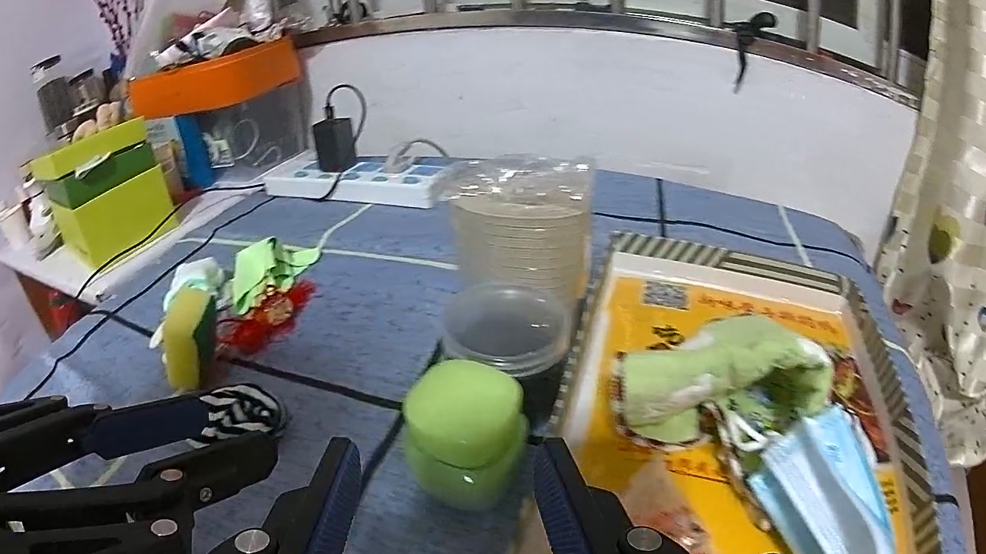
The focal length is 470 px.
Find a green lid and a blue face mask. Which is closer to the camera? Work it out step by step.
Green lid: at (464, 407), depth ≈ 20.2 cm
Blue face mask: at (815, 486), depth ≈ 13.8 cm
Compare the depths: 13.8 < 20.2
Closer to the camera: blue face mask
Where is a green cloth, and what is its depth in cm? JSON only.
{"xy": [265, 266], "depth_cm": 39.7}
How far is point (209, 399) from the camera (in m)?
0.260
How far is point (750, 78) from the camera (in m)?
0.452
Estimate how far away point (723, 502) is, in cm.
19.8
